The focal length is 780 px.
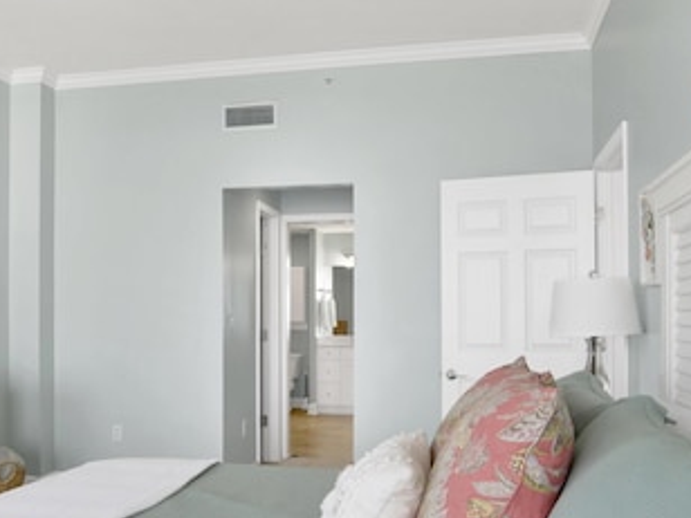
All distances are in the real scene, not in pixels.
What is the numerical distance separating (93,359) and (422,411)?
2186 millimetres

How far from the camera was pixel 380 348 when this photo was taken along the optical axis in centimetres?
478

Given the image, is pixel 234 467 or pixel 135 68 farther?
pixel 135 68

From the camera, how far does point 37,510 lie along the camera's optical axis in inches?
77.7

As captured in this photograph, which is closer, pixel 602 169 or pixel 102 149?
pixel 602 169

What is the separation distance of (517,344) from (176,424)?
2.21 m

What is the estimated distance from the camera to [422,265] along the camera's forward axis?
4800mm

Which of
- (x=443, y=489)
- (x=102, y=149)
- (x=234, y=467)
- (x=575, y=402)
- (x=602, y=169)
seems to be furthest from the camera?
(x=102, y=149)

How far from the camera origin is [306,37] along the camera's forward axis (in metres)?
4.58

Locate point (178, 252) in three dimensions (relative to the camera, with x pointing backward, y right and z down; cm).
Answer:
(-503, -111, -4)

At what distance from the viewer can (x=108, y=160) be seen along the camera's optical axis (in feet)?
16.8

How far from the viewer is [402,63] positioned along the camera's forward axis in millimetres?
4886

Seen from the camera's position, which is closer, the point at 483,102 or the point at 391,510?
the point at 391,510

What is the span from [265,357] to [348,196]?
149 cm

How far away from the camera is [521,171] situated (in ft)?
15.6

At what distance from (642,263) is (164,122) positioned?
10.4ft

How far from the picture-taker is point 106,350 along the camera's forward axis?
5.02 m

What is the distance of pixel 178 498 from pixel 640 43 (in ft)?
8.02

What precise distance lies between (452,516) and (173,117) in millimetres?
4163

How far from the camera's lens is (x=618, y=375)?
3612mm

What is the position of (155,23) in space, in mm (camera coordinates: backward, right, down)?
(-4293, -1055, -1292)

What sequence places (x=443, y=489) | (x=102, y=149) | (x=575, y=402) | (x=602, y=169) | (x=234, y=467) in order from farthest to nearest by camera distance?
(x=102, y=149) > (x=602, y=169) > (x=234, y=467) > (x=575, y=402) > (x=443, y=489)

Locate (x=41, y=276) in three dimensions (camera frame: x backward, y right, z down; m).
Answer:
(-4.93, -2.01, 0.12)
